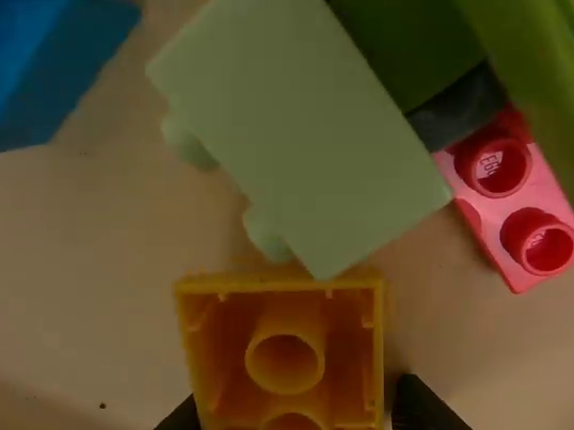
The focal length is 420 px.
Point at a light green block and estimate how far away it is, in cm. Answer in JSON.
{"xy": [264, 78], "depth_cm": 4.8}
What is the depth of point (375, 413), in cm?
7.5
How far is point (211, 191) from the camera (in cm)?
8.5
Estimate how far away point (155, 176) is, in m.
0.085
